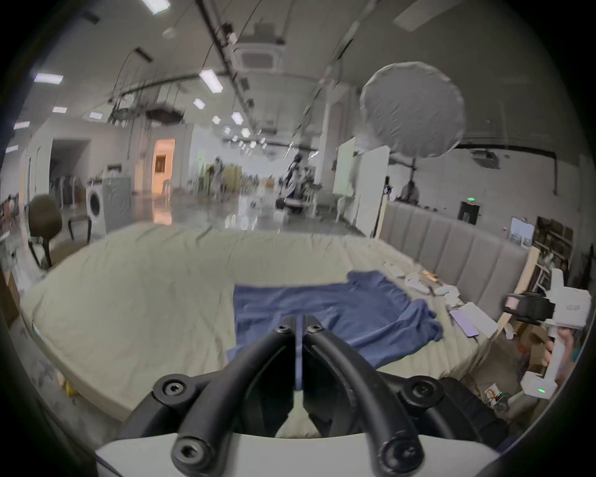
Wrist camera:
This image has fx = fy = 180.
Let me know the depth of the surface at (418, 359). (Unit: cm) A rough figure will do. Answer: 31 cm
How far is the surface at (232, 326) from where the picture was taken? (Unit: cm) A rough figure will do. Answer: 35 cm
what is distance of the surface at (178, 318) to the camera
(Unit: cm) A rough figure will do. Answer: 33 cm
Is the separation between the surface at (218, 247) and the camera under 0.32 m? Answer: No
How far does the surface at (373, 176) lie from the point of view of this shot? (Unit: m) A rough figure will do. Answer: 3.18 m
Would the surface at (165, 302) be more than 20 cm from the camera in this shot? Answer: Yes
